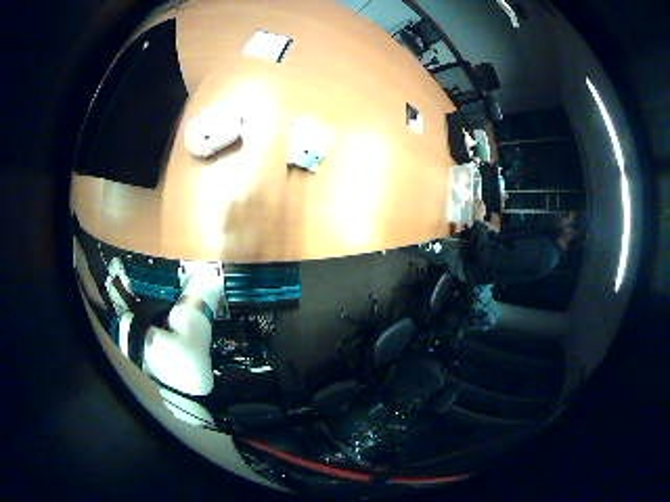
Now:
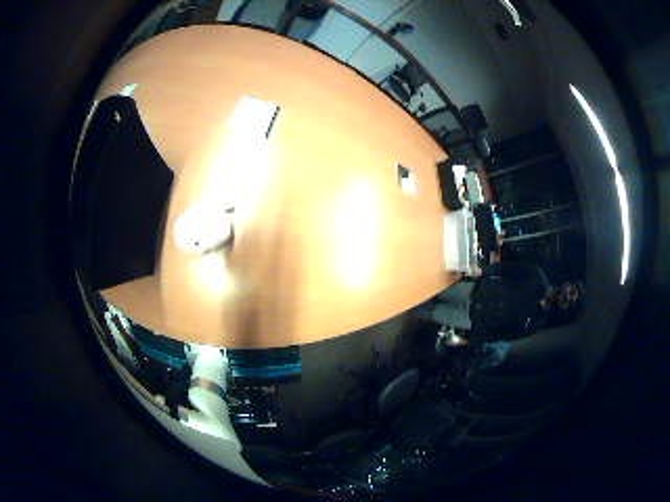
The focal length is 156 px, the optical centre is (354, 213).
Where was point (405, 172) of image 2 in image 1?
[413, 114]
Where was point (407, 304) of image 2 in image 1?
[409, 239]
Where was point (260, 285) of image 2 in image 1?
[265, 195]
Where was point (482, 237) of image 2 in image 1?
[486, 197]
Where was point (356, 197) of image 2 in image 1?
[364, 125]
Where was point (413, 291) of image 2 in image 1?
[415, 230]
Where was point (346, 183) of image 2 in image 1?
[354, 109]
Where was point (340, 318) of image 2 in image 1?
[343, 240]
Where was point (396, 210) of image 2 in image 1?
[403, 145]
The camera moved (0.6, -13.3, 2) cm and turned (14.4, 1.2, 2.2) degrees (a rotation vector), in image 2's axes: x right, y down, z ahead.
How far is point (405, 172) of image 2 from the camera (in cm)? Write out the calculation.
In image 1: (413, 114)
Lens distortion: too large to triangulate
Depth: about 86.7 cm
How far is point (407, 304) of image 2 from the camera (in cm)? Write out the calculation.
In image 1: (409, 239)
Lens distortion: too large to triangulate
Depth: about 67.8 cm
